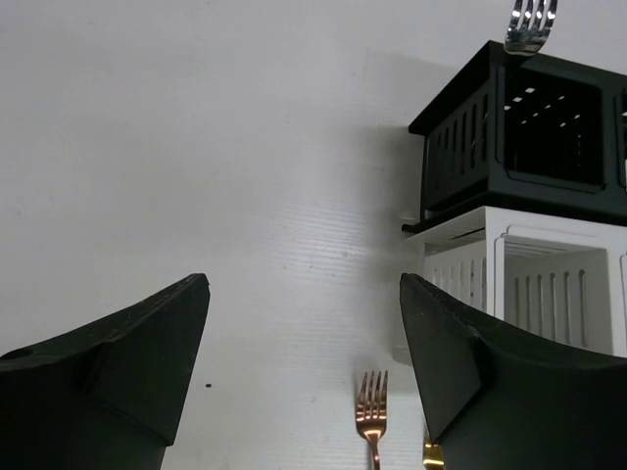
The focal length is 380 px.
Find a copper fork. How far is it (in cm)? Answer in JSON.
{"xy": [370, 413], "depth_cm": 32.0}
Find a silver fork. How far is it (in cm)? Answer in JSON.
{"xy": [530, 26], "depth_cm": 23.0}
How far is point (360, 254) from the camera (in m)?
0.345
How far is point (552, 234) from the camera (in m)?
0.235
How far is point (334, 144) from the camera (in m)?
0.359
